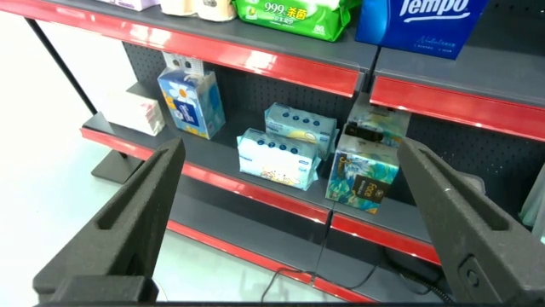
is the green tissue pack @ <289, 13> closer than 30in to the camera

yes

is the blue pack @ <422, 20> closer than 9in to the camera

no

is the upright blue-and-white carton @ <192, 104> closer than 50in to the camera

yes

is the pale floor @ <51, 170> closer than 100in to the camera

yes

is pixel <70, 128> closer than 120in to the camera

yes

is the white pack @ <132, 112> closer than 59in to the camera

yes

